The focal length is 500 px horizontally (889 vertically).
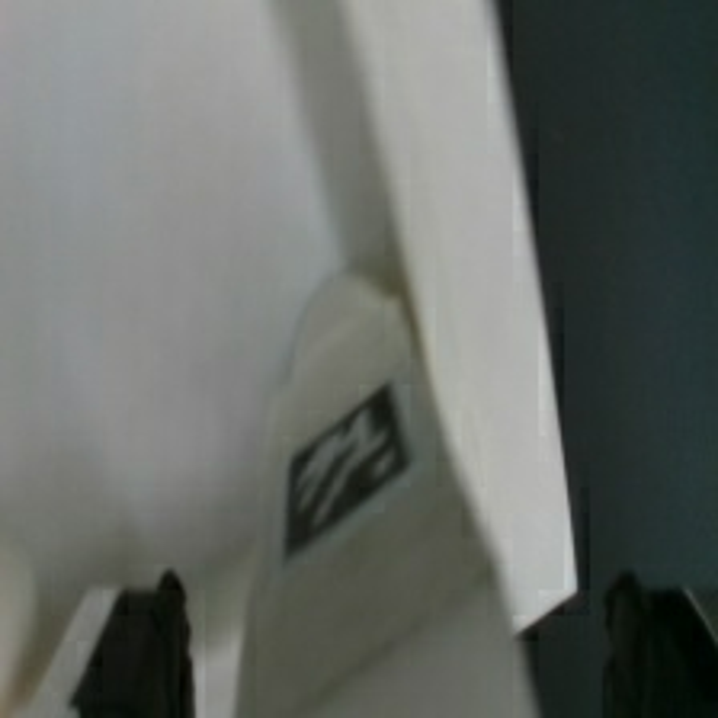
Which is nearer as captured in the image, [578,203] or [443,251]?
[443,251]

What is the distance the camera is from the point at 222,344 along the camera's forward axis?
141mm

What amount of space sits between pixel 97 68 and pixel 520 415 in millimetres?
115

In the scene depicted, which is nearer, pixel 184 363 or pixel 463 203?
pixel 463 203

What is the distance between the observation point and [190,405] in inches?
5.65

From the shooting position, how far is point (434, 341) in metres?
0.118

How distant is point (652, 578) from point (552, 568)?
63 millimetres

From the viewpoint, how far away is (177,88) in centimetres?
12.9

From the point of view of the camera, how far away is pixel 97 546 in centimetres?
14.8

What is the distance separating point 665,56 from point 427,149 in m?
0.081

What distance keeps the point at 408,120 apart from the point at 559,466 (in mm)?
62

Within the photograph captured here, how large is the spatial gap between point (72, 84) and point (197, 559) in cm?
8.0

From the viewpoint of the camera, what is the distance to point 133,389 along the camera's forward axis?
0.462ft

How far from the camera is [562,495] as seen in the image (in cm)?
13.0

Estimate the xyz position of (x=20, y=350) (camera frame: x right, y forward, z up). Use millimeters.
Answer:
(-92, 136, 0)

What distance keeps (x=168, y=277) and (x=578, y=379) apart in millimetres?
121

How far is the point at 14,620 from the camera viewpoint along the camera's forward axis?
0.148 metres

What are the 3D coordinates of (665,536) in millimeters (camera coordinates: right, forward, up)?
(101, 170, -34)

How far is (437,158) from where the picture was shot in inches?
4.37

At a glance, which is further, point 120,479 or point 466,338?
point 120,479

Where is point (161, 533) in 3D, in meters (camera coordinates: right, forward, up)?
(-0.059, 0.149, -0.030)
